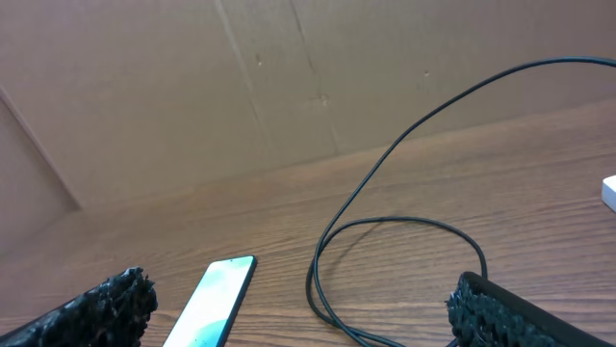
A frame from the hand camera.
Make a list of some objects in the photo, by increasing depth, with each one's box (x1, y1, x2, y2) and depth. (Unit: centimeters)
1. white plastic object: [602, 175, 616, 212], 30.6 cm
2. smartphone: [164, 255, 257, 347], 35.0 cm

